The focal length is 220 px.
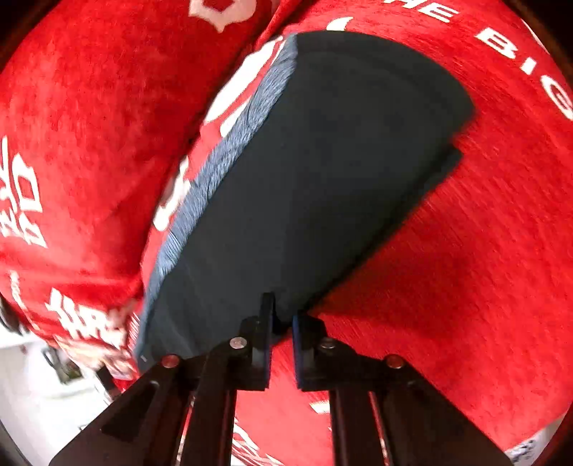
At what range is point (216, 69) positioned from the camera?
7.00 inches

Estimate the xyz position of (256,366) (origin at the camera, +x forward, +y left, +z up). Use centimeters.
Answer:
(7.2, 0.9, -4.5)

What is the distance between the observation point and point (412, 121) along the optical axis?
0.086 meters

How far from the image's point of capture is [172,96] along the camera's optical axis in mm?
174

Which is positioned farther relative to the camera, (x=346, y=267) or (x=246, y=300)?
(x=246, y=300)

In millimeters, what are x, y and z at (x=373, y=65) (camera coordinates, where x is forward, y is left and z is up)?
(90, -55, 106)

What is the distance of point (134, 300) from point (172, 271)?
1.358 ft

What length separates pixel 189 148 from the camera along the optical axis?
0.860 ft

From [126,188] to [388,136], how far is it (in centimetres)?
29.7

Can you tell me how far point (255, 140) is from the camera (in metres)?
0.146

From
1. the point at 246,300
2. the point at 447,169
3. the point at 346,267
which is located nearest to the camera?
the point at 447,169

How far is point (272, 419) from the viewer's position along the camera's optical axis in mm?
174

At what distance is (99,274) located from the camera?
1.130 feet

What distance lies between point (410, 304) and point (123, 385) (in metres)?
1.342

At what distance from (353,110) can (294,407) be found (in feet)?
0.732

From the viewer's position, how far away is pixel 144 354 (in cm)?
44.0

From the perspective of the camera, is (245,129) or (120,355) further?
(120,355)

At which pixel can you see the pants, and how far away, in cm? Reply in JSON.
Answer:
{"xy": [322, 172], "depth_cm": 12.0}
